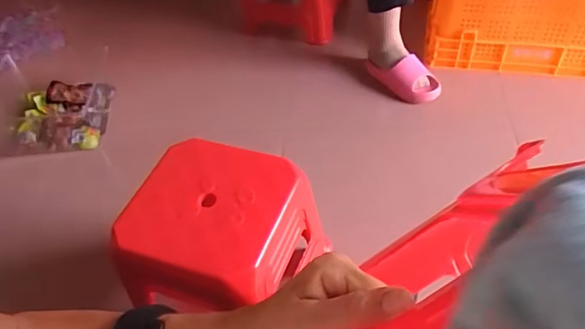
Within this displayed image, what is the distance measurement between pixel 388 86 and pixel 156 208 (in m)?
0.81

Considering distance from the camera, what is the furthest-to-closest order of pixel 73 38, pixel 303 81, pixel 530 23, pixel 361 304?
pixel 73 38, pixel 303 81, pixel 530 23, pixel 361 304

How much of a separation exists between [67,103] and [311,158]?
2.318 feet

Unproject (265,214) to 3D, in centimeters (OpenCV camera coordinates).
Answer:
(-4.0, 7.6, 70.6)

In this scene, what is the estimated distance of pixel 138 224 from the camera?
0.70 metres

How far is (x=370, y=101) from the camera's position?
137.0 cm

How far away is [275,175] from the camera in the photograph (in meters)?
0.74

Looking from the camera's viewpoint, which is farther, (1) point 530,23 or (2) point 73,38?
(2) point 73,38

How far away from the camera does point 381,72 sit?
131.2 centimetres

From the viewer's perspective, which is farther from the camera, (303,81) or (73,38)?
(73,38)

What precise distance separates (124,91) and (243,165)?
0.82 metres

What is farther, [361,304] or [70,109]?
[70,109]

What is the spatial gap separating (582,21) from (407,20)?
2.149 feet

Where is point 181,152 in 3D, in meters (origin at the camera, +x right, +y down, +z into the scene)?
(-0.180, -0.018, 0.780)

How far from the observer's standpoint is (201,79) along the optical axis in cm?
147.8

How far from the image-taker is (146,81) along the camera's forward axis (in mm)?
1457

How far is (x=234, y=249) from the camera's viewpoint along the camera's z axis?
0.68m

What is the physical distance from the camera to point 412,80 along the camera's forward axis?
127.8cm

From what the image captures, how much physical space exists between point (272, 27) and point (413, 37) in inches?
22.44

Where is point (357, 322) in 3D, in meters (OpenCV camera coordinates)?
(0.035, 0.086, 0.250)

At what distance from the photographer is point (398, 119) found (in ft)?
4.54

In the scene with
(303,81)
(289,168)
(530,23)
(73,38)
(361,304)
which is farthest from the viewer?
(73,38)

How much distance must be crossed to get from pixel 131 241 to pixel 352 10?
1.13 metres
